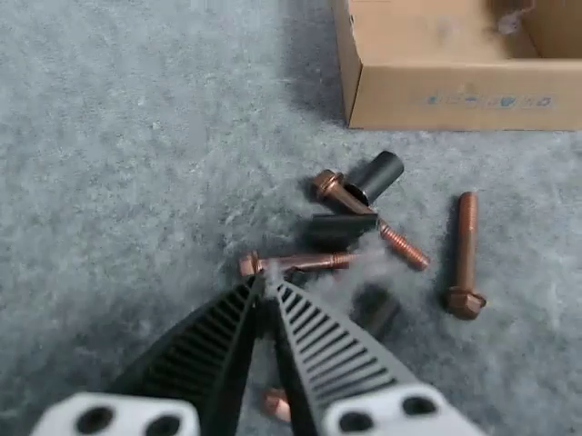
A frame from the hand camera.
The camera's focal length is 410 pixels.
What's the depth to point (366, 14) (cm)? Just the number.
32.1

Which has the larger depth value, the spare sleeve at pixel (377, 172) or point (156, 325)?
spare sleeve at pixel (377, 172)

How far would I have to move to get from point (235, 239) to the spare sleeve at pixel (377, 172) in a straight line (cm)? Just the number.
8.6

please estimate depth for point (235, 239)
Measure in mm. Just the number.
216

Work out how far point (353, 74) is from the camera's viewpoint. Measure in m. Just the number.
0.239

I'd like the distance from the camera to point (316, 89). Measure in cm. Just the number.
27.8

